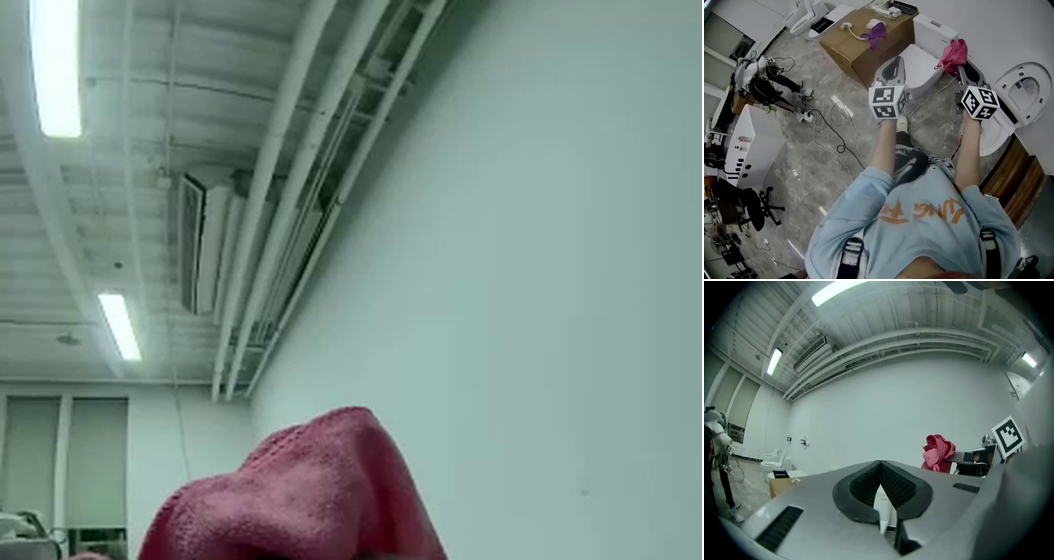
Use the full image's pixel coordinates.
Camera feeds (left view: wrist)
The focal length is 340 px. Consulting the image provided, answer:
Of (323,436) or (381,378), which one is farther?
(381,378)

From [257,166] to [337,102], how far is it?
47.1cm

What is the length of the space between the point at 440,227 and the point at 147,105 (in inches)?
59.76

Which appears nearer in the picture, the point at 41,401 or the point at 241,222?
the point at 241,222

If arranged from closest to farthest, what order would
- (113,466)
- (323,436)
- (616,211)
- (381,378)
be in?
1. (323,436)
2. (616,211)
3. (381,378)
4. (113,466)

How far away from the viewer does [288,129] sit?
1.706m

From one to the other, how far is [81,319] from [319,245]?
2279 mm

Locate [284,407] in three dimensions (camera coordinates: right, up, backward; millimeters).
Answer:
(-546, -1025, -2630)

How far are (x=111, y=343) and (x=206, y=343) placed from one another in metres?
0.967

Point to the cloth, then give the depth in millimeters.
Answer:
[300, 492], 89 millimeters

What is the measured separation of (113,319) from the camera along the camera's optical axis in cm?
233.0

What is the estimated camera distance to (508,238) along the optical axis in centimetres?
91.3

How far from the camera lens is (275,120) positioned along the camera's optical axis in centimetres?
142.6

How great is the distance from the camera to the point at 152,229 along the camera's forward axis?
2.167m

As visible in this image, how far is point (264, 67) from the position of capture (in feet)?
5.175

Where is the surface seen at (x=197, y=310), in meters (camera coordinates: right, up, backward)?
(-1.185, -0.191, -2.552)

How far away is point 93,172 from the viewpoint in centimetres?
172.6

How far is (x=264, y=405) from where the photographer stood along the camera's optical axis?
10.771 feet
